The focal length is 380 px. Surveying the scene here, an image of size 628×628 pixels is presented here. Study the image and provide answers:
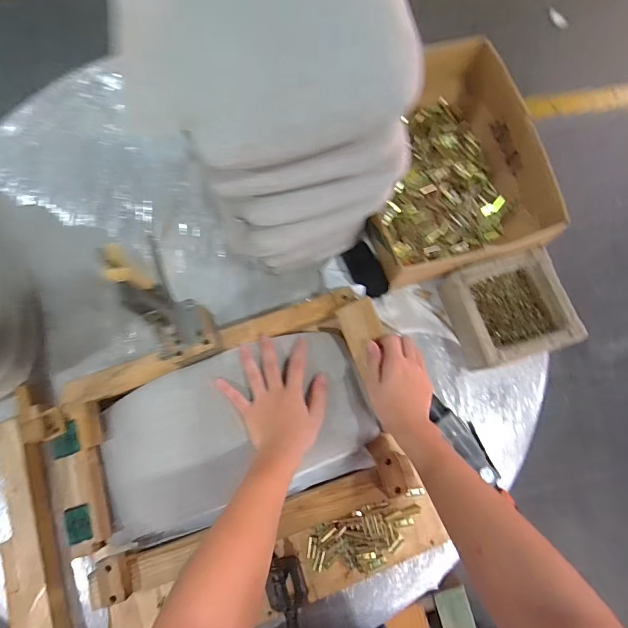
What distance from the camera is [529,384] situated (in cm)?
65.7

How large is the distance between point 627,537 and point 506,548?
4.896 ft

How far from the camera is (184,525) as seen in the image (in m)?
0.556

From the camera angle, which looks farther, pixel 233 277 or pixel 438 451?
pixel 233 277

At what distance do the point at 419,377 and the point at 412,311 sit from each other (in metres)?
0.169

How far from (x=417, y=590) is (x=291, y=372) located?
0.389 meters

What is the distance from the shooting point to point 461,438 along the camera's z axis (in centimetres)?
59.4

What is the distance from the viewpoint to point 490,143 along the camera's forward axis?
2.417ft

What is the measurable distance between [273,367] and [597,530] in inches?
61.40

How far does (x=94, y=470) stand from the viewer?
1.818ft

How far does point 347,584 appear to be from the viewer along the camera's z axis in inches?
22.27

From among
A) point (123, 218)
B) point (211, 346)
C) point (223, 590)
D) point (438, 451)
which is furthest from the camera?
point (123, 218)

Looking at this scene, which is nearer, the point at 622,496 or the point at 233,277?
the point at 233,277

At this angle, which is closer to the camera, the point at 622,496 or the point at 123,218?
the point at 123,218

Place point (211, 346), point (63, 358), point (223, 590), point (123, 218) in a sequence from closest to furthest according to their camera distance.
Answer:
1. point (223, 590)
2. point (211, 346)
3. point (63, 358)
4. point (123, 218)

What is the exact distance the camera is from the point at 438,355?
2.156 feet

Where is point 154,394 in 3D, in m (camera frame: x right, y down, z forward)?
(-0.240, 0.122, 0.574)

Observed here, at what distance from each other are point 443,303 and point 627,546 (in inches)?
55.58

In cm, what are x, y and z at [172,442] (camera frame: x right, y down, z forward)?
(-21.1, 19.1, 56.6)

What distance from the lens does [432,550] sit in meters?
0.585

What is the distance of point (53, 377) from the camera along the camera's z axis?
643 mm

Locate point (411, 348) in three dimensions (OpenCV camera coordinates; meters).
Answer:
(0.143, 0.051, 0.561)

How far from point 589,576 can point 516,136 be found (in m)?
1.636
